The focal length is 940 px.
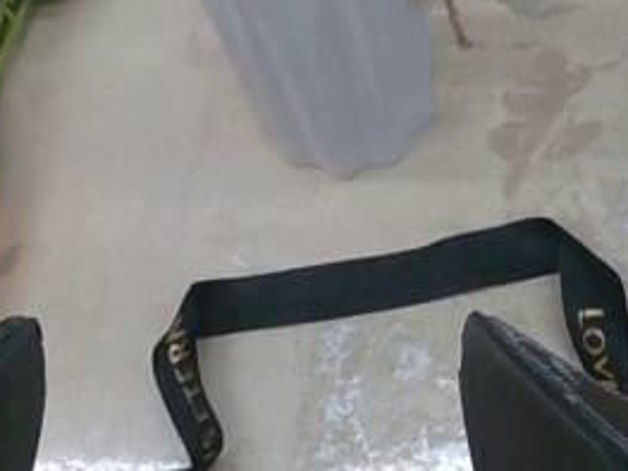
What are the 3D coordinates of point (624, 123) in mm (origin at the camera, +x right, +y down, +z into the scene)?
(132, -48, 408)

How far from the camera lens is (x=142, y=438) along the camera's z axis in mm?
393

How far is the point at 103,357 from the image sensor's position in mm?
409

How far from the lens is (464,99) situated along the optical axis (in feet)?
1.39

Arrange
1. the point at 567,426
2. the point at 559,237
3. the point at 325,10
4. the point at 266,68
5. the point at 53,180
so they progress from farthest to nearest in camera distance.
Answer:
the point at 53,180 > the point at 559,237 > the point at 266,68 > the point at 325,10 > the point at 567,426

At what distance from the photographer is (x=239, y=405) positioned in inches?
15.40

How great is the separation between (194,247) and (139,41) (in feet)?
0.38

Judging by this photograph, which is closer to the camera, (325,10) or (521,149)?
(325,10)

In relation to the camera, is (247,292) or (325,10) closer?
(325,10)

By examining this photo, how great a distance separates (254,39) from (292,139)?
78 millimetres

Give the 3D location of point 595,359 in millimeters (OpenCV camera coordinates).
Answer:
(103, 46, 354)

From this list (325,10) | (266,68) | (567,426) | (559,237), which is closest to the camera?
(567,426)

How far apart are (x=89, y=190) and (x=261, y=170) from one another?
84mm

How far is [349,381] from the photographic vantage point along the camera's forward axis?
387 millimetres

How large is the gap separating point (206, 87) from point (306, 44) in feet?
0.46

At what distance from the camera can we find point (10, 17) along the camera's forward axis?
18.48 inches

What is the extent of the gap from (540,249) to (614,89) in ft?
0.27

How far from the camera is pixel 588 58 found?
42.2 centimetres

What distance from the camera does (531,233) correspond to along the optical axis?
39.3cm

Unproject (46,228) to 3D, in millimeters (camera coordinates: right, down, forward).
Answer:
(-127, -3, 438)

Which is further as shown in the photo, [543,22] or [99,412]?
[543,22]

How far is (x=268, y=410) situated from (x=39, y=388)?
25.1 centimetres

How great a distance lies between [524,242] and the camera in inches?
15.48
